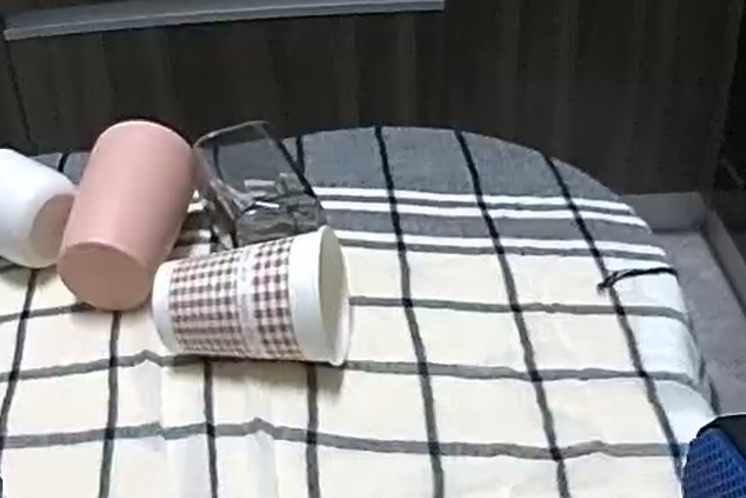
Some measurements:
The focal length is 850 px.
<question>With image rows numbered from the top starting at zero, is the row number of the pink cup at x=133, y=199 smaller than that of the brown-checked paper cup at x=277, y=298?
[a] no
[b] yes</question>
<answer>[b] yes</answer>
<question>Viewed in portrait after a clockwise quarter-turn, does the pink cup at x=133, y=199 lie toward the top or bottom?
[a] top
[b] bottom</question>
<answer>[a] top</answer>
<question>In the horizontal range covered by the pink cup at x=133, y=199 and the brown-checked paper cup at x=277, y=298, is the brown-checked paper cup at x=277, y=298 at the left or right end?
[a] right
[b] left</question>
<answer>[a] right</answer>
<question>Taking x as the pixel column, increasing rightward, which object would argmin over x return: the white cup at x=10, y=204 or the brown-checked paper cup at x=277, y=298?
[a] the white cup
[b] the brown-checked paper cup</question>
<answer>[a] the white cup</answer>
